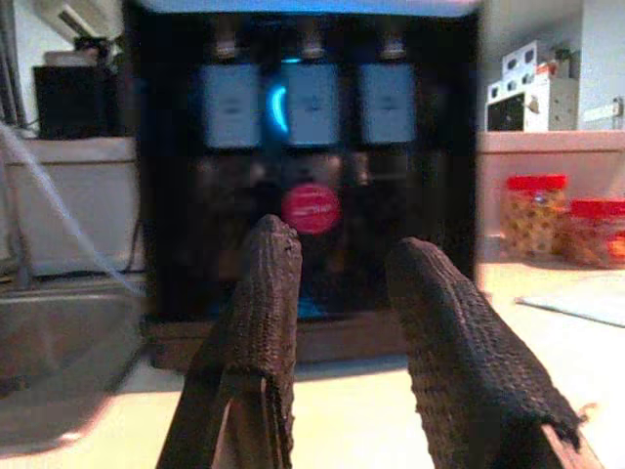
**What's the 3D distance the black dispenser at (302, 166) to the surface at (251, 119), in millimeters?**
59 millimeters

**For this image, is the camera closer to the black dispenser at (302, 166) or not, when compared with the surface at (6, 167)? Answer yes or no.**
yes

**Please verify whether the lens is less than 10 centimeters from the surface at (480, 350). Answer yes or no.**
yes

